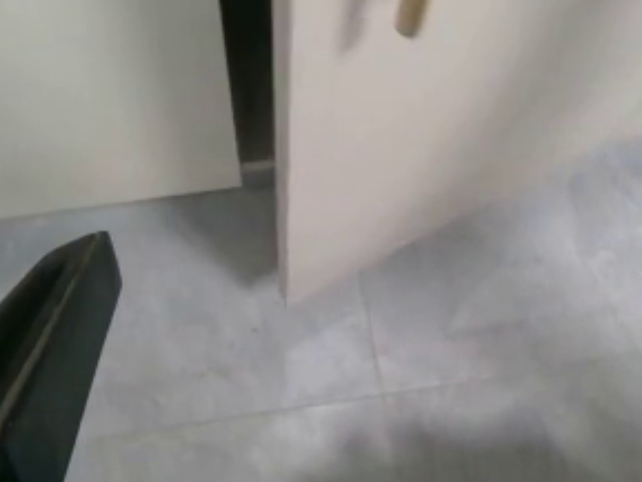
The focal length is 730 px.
**Question:** i need the depth for the spot at (74, 49)
(Unit: centimetres)
**Answer:** 52.5cm.

**Question:** In terms of depth, which comes first from the camera: the spot at (414, 254) or the spot at (29, 163)?
**Answer:** The spot at (29, 163).

**Question:** How far into the scene is the spot at (434, 296), counting from the camera? (Unit: centimetres)
**Answer:** 86.3cm.

**Question:** Estimate the true distance between the spot at (369, 332) and the spot at (434, 296). (Unit: centimetres)
**Answer:** 8.9cm.

**Question:** Find out if the spot at (369, 332) is farther than 40cm from the camera
**Answer:** Yep.

**Question:** What's the depth to the spot at (205, 187)? (Unit: centimetres)
**Answer:** 77.4cm.

**Question:** Give me the range from the camera to the spot at (372, 280). (Unit: centimetres)
**Answer:** 86.5cm.

